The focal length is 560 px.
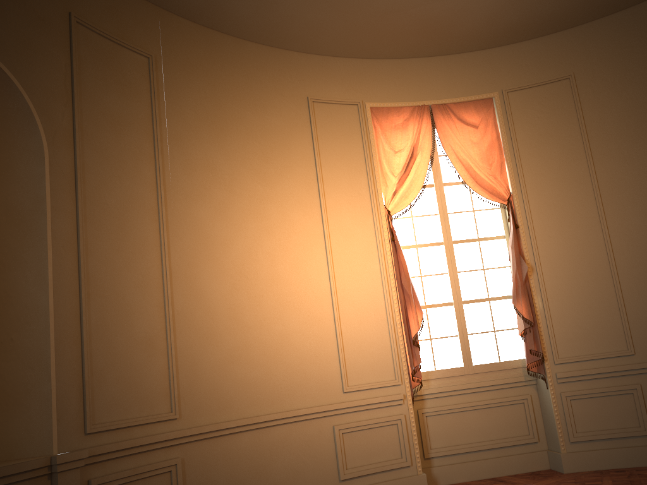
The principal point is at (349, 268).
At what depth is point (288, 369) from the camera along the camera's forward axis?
4.69m

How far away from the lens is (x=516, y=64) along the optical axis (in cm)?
579

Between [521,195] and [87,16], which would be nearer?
[87,16]

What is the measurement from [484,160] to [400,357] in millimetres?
2192

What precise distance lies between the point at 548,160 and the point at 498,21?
142 centimetres

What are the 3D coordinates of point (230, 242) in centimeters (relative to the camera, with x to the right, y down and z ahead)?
(-98, -21, 462)

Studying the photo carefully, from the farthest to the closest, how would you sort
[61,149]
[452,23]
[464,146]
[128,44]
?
[464,146]
[452,23]
[128,44]
[61,149]

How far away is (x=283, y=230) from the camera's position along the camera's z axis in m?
4.97

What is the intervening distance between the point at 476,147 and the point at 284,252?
2308 millimetres

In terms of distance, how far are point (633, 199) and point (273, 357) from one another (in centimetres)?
362

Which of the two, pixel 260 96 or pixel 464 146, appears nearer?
pixel 260 96

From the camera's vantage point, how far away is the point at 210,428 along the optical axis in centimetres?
407

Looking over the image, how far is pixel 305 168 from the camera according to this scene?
5.23m

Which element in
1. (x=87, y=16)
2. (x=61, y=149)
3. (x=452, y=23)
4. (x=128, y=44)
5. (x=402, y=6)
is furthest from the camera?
(x=452, y=23)

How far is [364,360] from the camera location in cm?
505

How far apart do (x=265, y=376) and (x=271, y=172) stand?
1805mm

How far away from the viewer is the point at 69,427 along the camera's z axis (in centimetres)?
324

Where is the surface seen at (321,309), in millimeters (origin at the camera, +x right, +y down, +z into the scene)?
(-250, 368, 4984)

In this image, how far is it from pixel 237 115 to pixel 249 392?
2395 mm

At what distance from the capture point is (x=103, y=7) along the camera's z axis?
4138mm

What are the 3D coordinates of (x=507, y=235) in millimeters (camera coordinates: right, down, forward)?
(1621, -334, 5759)

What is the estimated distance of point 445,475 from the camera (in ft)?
17.2

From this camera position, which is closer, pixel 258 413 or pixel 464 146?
pixel 258 413
